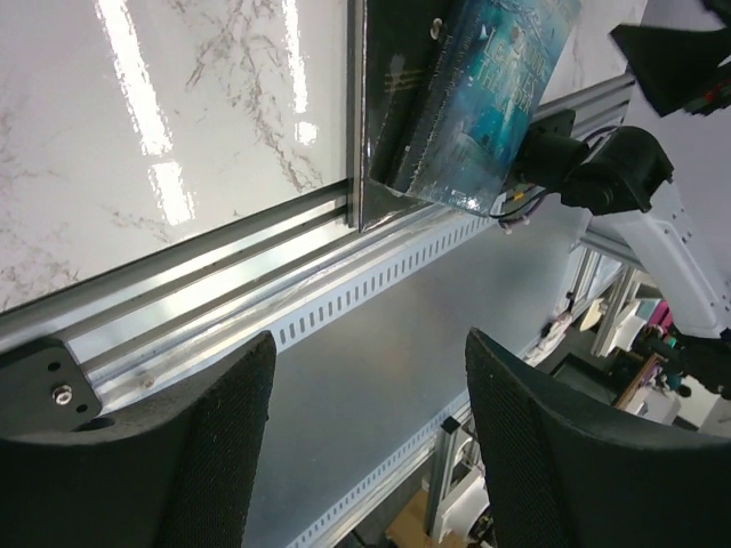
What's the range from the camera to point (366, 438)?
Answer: 0.608 metres
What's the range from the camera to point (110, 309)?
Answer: 0.279 metres
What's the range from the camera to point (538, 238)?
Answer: 0.711 metres
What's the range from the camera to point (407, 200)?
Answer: 0.406 metres
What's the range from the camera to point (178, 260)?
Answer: 0.296 metres
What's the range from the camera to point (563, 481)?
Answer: 0.069 metres
